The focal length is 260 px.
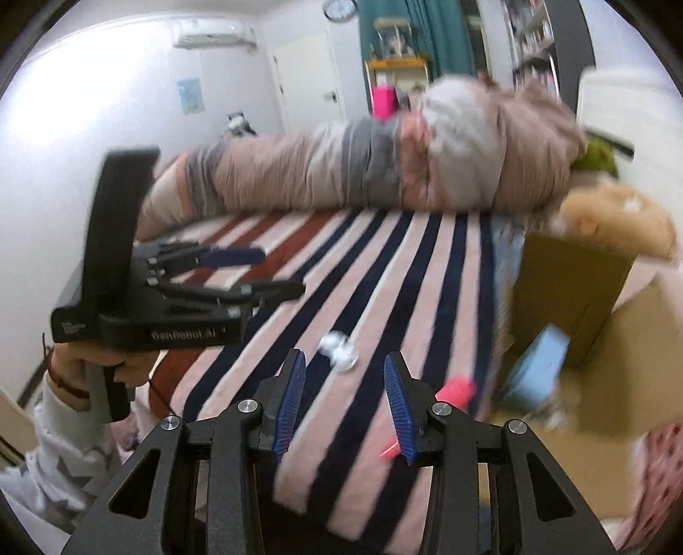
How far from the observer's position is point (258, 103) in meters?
2.537

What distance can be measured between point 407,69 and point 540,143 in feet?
8.210

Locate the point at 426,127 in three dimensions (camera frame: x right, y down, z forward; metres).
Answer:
(0.203, -0.388, 0.509)

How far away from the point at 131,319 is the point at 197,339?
0.038m

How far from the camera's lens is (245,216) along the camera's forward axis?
802 mm

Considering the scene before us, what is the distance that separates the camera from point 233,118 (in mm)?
2126

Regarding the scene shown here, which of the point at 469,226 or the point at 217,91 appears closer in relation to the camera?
the point at 469,226

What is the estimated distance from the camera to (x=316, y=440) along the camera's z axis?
25.2cm

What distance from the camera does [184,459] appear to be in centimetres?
5.5

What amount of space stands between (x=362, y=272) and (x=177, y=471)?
44.7 centimetres

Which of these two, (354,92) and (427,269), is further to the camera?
(354,92)

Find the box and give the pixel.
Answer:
(597, 325)

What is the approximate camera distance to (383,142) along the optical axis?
0.566 metres

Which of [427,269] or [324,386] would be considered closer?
[324,386]

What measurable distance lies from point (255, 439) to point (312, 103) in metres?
3.605

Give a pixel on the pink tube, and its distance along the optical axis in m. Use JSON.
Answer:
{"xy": [457, 389], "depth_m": 0.247}

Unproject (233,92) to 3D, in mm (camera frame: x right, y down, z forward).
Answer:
(-1227, -2271, 2173)

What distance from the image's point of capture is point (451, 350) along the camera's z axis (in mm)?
315

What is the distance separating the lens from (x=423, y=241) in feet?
1.748

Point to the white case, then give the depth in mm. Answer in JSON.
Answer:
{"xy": [339, 349], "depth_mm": 335}
